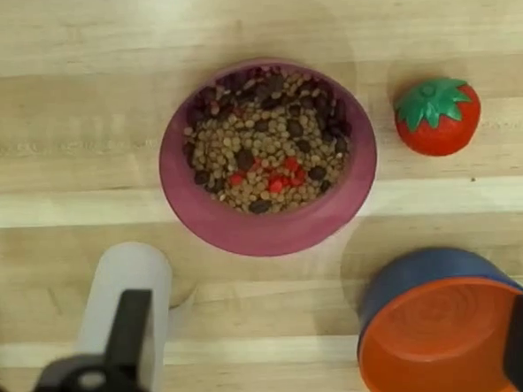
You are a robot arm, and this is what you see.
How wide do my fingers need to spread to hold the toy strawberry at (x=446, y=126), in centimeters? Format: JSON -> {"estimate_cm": 4.4}
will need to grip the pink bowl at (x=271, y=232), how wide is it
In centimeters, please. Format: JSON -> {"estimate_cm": 11.9}
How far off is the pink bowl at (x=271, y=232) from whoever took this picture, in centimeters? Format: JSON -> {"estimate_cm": 39.9}
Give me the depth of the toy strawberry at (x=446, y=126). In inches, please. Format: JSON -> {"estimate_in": 13.6}
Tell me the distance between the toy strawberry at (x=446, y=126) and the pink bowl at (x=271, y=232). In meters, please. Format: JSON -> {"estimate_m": 0.117}
